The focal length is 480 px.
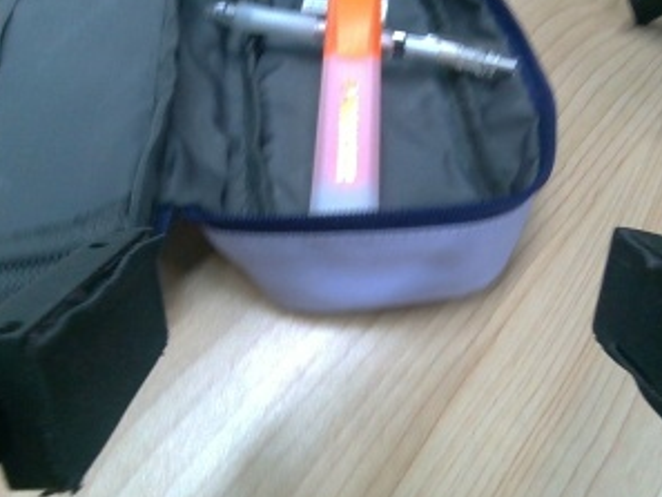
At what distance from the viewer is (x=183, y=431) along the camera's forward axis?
0.15 meters

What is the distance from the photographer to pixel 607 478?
5.80 inches

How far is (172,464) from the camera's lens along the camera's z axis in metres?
0.15

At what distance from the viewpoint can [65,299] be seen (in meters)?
0.07

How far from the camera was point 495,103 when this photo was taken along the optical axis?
0.22 m

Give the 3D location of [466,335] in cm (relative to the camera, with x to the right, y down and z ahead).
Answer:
(4.9, 3.1, 17.1)

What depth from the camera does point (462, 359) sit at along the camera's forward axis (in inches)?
6.56

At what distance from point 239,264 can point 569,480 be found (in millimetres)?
126

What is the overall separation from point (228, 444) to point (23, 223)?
0.320ft

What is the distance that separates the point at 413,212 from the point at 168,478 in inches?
4.28

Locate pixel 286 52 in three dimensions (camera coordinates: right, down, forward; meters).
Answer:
(-0.021, -0.096, 0.238)

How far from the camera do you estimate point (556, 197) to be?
8.16 inches

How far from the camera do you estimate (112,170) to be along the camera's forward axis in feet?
0.54

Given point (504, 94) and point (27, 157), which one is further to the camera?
point (504, 94)

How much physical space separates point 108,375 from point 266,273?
85 millimetres

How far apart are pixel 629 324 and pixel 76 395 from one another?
92 mm

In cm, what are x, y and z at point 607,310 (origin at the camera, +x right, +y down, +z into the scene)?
(5.3, 1.2, 9.0)

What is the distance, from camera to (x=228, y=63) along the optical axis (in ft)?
0.75

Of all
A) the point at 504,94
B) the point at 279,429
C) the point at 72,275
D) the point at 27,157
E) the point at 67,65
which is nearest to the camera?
the point at 72,275

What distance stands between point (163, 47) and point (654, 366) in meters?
0.19

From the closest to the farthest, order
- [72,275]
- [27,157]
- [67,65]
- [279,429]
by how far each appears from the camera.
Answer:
[72,275]
[279,429]
[27,157]
[67,65]

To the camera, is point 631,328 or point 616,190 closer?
point 631,328
